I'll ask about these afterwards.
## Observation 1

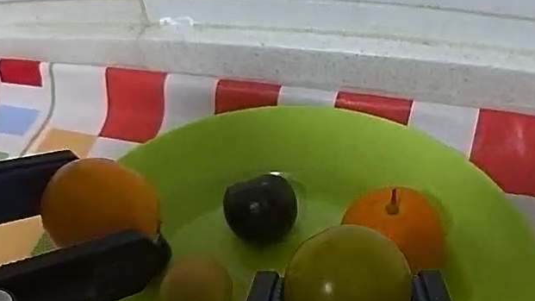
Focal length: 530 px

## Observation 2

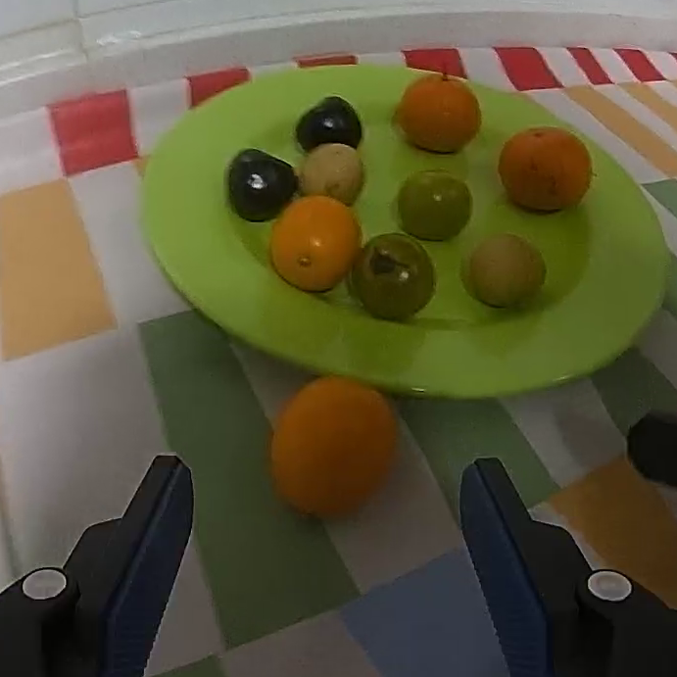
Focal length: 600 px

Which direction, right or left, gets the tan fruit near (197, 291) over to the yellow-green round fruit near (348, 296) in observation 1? right
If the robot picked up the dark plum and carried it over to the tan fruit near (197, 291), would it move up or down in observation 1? down
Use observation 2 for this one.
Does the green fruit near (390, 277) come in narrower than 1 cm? no
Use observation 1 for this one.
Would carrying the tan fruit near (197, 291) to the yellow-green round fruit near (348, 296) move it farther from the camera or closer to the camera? closer
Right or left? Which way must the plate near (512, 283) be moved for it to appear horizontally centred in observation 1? left
